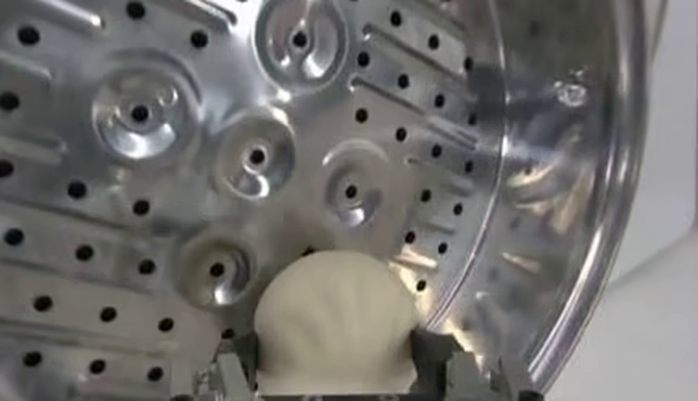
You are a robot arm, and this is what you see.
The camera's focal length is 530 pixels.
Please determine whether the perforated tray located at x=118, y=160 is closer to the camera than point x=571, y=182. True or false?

true

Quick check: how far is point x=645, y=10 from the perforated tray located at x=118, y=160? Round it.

~0.21 m

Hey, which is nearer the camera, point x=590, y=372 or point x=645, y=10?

point x=645, y=10

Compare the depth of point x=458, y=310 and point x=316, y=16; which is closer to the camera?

point x=316, y=16

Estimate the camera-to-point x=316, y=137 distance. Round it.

~0.24 m

